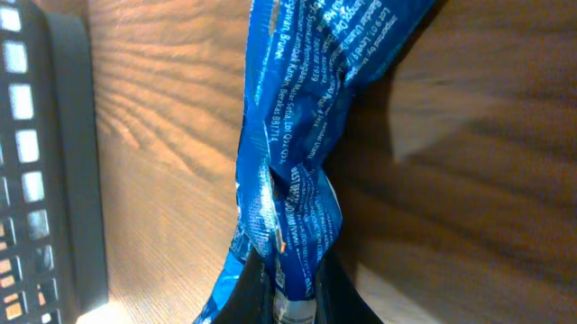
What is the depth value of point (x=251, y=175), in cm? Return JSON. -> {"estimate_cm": 8.0}
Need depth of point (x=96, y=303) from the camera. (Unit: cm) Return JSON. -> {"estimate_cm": 33.1}
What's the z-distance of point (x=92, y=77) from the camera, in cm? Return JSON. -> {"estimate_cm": 26.3}
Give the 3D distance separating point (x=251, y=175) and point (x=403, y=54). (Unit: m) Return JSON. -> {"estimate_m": 0.052}
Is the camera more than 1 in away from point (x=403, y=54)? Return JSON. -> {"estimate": true}
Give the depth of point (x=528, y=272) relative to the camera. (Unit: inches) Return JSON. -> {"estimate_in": 2.6}
